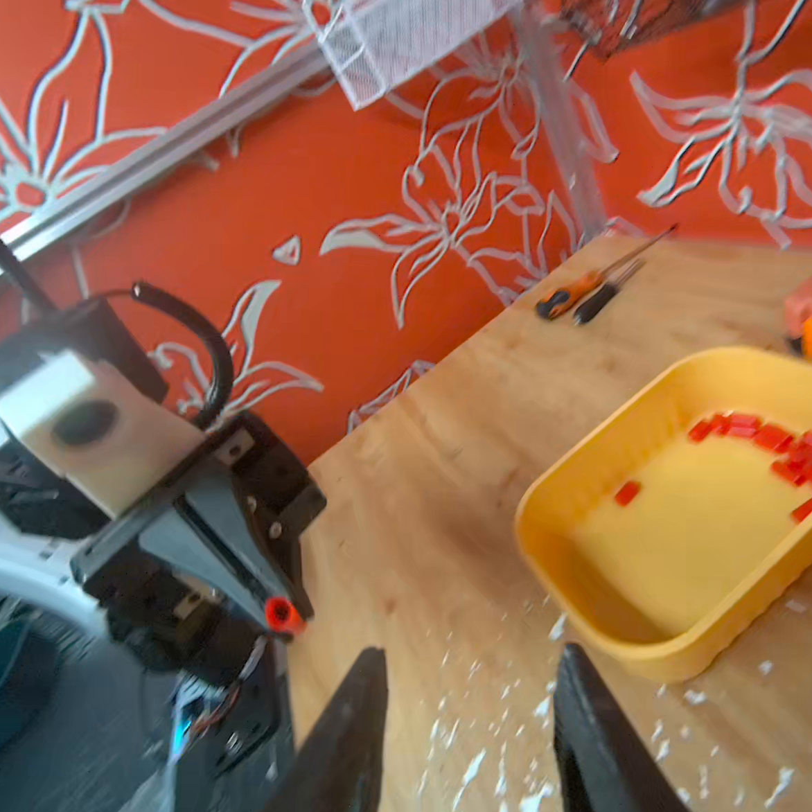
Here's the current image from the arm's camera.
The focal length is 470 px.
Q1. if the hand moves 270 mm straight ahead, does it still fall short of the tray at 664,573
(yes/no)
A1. No.

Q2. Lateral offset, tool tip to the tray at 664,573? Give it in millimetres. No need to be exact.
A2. 144 mm right.

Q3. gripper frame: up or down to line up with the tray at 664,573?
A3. Down.

